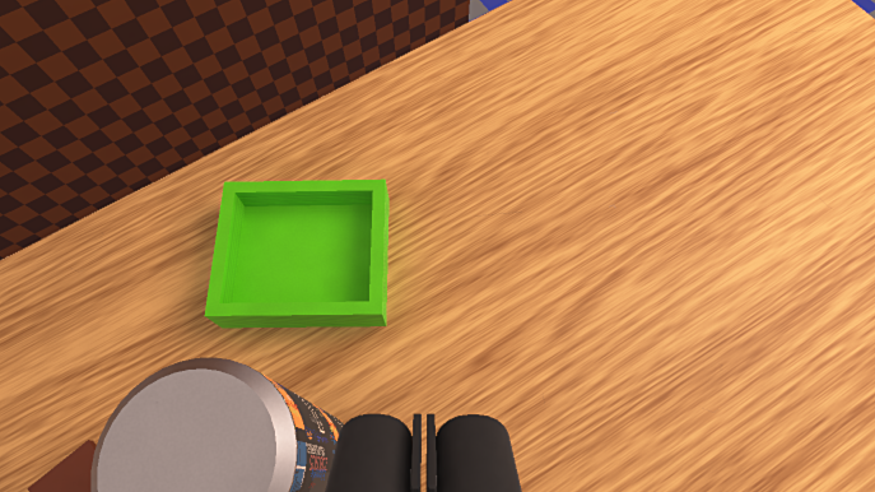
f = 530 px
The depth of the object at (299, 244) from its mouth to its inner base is 16 mm.
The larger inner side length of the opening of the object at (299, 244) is 75 mm.
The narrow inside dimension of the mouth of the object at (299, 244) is 63 mm.
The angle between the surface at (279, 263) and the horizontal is 0 degrees.
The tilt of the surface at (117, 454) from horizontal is 0 degrees.
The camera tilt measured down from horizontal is 66 degrees.
